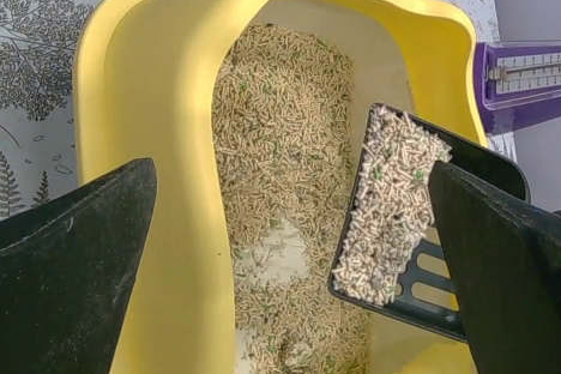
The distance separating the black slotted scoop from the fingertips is 12.6 cm.
